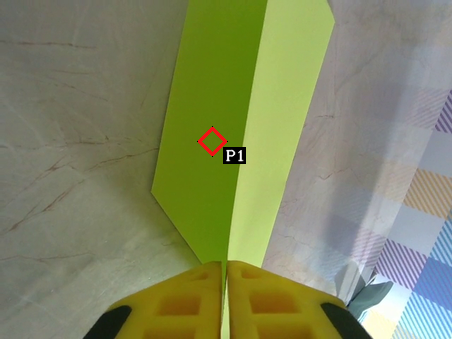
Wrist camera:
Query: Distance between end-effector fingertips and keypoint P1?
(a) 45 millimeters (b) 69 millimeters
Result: a
